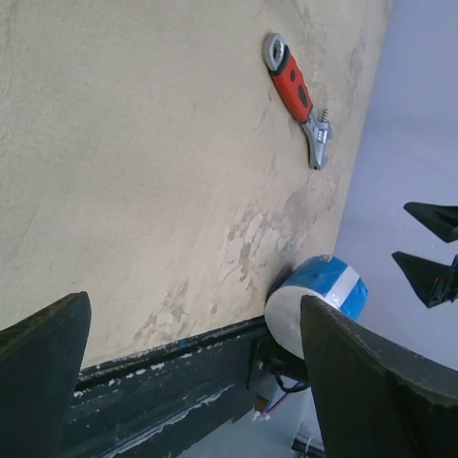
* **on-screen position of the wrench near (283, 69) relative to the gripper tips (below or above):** above
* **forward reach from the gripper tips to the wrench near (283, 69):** 31.9 centimeters
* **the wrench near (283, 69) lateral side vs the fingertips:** right
